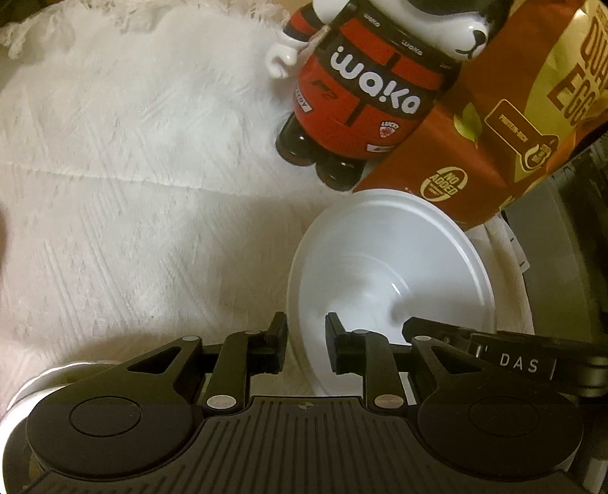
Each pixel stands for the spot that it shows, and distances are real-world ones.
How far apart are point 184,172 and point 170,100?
6.6cm

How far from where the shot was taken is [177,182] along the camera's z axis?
0.646 feet

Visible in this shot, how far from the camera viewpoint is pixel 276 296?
0.199m

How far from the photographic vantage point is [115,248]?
0.162 metres

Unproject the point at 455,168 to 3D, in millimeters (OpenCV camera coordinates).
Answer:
(118, -63, 196)

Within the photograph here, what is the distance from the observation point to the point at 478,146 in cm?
17.8

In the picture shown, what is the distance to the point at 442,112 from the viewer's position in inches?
6.94

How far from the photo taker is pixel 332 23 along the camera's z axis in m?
0.141

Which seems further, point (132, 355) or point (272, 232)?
point (272, 232)

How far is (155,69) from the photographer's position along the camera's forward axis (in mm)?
174

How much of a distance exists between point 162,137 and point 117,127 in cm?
4.3

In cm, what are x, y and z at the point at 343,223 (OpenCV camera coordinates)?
(1.9, -1.3, 15.1)

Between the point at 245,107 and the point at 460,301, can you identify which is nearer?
the point at 460,301

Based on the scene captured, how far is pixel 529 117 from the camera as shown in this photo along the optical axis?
13.1 centimetres

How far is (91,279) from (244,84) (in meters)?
0.203

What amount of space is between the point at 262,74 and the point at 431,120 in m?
0.150

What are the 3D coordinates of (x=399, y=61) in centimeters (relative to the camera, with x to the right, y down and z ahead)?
(5.4, -11.0, 13.4)

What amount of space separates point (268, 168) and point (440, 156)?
144 mm

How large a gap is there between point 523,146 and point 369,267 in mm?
148

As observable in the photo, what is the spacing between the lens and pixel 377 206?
152mm

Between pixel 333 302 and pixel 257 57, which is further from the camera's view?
pixel 257 57
